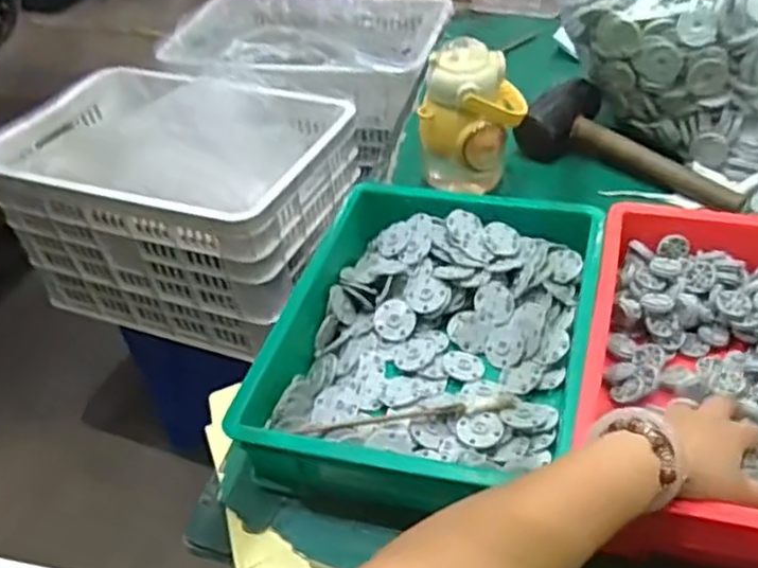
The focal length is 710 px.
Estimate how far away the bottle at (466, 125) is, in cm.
80.0
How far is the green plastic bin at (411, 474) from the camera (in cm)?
66.0
